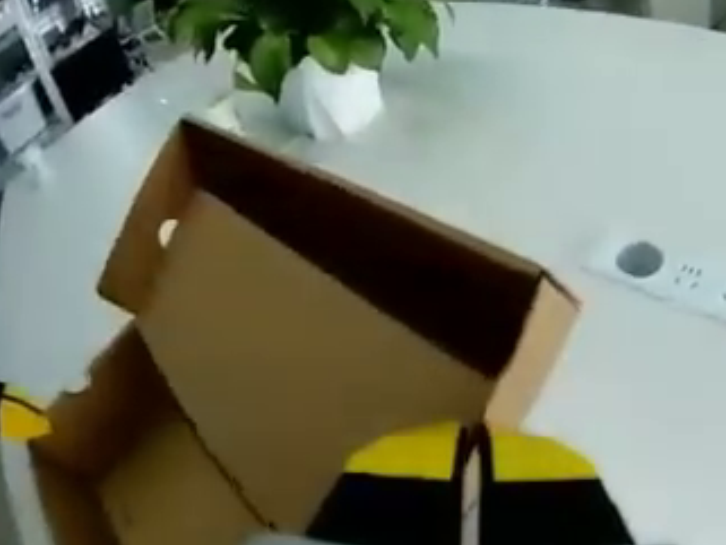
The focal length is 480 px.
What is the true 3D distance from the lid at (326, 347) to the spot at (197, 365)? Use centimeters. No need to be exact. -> 10 cm
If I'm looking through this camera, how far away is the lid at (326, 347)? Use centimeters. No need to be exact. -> 21 cm
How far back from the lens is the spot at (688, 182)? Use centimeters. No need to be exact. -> 38 cm
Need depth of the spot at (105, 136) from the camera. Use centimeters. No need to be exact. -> 107 cm
